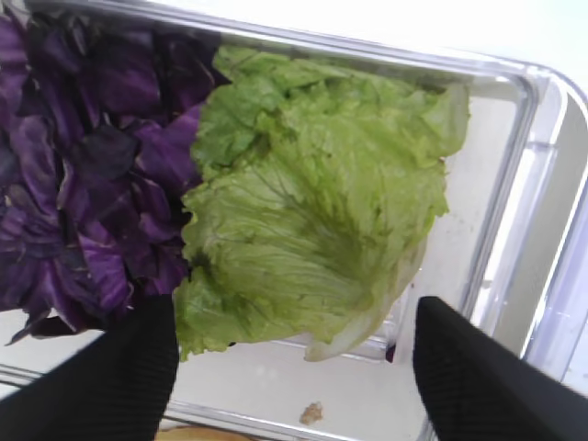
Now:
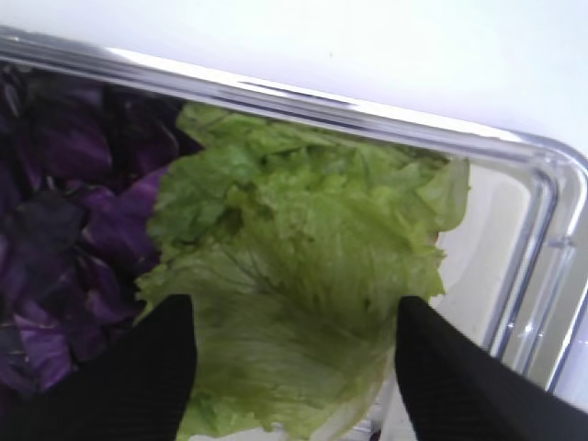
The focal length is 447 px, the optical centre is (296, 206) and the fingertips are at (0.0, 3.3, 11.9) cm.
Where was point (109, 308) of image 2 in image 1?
[159, 227]
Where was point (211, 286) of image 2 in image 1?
[245, 203]
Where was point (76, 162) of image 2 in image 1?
[130, 97]
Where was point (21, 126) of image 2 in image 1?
[86, 64]
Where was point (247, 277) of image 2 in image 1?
[275, 194]
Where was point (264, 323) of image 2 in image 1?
[290, 238]
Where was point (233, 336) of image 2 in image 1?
[264, 251]
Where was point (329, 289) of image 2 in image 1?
[345, 199]
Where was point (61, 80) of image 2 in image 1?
[118, 23]
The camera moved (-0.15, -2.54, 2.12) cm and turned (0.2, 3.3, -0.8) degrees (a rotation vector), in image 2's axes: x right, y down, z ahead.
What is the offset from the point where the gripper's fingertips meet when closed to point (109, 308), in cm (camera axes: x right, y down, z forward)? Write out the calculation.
Match in image 1: (159, 227)
Lens distortion: small
Without the rotation = (159, 227) rotated by (-0.2, -3.3, 0.8) degrees = (130, 227)
Disparity in y = 227 − 308 = -81 px
Pixels from centre = 227 − 206 = 21 px
Depth = (focal length × move down − pixels from centre × move ahead) / disparity = (447 × (-2.54) − 21 × 2.12) / (-81) = (-1135.38 − 44.52) / (-81) = -1179.9 / (-81) = 14.6 cm
Right of the camera = (x − centre x) × depth / focal length = (109 − 296) × 14.6 / 447 = -6.1 cm
Down from the camera = (y − centre y) × depth / focal length = (308 − 206) × 14.6 / 447 = 3.3 cm
Offset = (right, down, depth) − fingertips = (-6.1, 3.3, 14.6) − (0.0, 3.3, 11.9) = (-6.1, 0.0, 2.7) cm
If I closed now, would that point be between the fingertips? no
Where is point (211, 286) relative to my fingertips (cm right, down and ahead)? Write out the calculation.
Match in image 1: (245, 203)
Lens distortion: small
Without the rotation = (245, 203) rotated by (-0.2, -3.3, 0.8) degrees = (219, 204)
Disparity in y = 204 − 286 = -82 px
Pixels from centre = 204 − 206 = -2 px
Depth = (focal length × move down − pixels from centre × move ahead) / disparity = (447 × (-2.54) − (-2) × 2.12) / (-82) = (-1135.38 − (-4.24)) / (-82) = -1131.14 / (-82) = 13.8 cm
Right of the camera = (x − centre x) × depth / focal length = (211 − 296) × 13.8 / 447 = -2.6 cm
Down from the camera = (y − centre y) × depth / focal length = (286 − 206) × 13.8 / 447 = 2.5 cm
Offset = (right, down, depth) − fingertips = (-2.6, 2.5, 13.8) − (0.0, 3.3, 11.9) = (-2.6, -0.8, 1.9) cm
If I closed now, would that point be between the fingertips? no
